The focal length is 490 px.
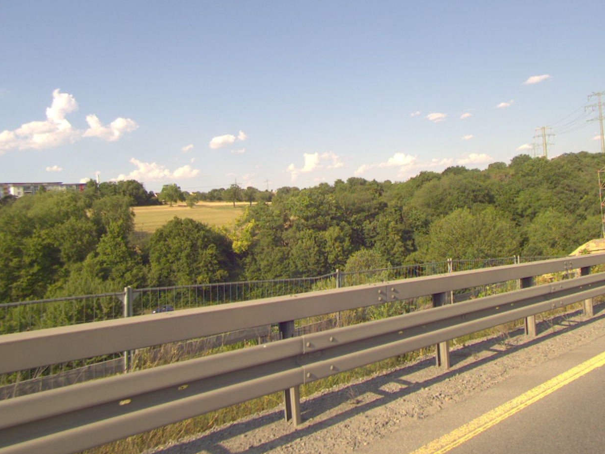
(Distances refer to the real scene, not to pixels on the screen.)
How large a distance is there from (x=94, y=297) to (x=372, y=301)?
28.7 meters

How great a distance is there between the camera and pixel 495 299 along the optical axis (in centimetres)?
917

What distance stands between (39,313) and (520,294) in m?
45.2

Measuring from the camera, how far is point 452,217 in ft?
207

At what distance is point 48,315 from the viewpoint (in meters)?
41.9

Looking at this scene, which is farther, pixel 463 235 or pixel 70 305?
pixel 463 235

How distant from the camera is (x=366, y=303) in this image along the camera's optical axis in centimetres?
5393

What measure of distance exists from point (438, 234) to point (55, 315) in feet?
147

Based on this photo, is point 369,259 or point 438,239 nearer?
point 369,259

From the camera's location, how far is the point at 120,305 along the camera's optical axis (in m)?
45.0

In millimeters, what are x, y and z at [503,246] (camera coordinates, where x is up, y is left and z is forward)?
(-2183, -23455, 58283)

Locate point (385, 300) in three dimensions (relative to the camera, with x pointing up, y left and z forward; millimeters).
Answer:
(-7646, -8913, 53909)

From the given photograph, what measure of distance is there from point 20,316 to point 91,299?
23.3ft

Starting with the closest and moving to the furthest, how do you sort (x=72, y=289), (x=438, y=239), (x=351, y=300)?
(x=72, y=289)
(x=351, y=300)
(x=438, y=239)

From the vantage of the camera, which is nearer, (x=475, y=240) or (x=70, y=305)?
(x=70, y=305)

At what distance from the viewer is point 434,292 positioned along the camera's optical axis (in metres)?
60.6

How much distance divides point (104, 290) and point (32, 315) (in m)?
8.62

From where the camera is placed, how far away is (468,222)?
203ft

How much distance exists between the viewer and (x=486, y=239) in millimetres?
59107

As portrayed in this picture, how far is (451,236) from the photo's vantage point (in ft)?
202

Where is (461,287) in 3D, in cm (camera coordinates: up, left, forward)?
(-679, -1862, 5852)

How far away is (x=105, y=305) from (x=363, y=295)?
2816cm

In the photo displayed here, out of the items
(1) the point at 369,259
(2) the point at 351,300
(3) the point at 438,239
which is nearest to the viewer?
(2) the point at 351,300
